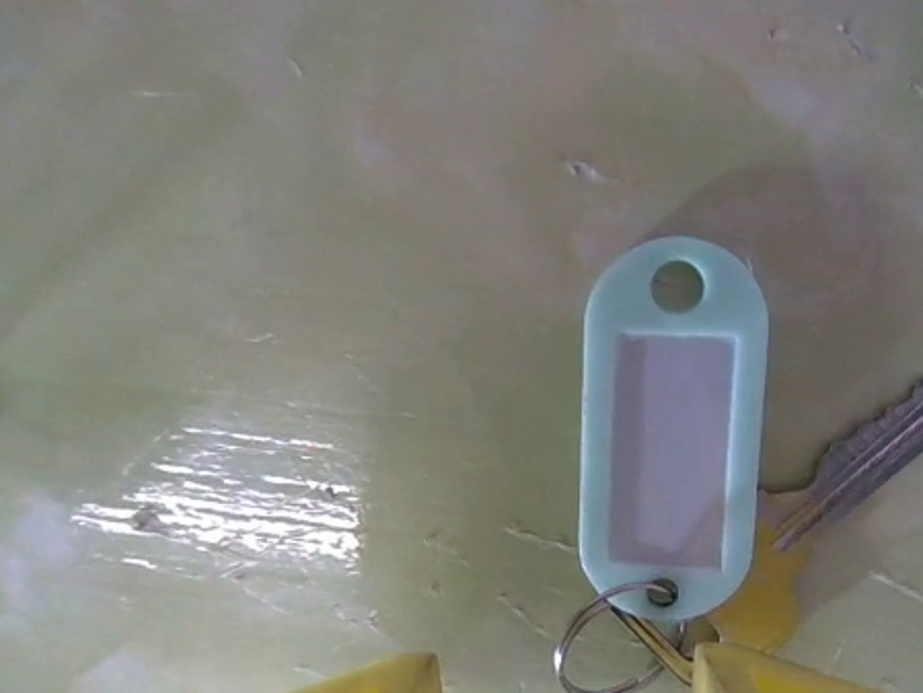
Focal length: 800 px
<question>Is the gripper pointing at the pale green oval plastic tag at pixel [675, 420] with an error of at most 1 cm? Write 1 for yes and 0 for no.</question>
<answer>0</answer>
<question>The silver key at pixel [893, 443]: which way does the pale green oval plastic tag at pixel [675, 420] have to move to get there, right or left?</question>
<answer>Right.</answer>
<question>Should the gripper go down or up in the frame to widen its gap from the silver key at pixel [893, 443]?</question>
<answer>Down.</answer>
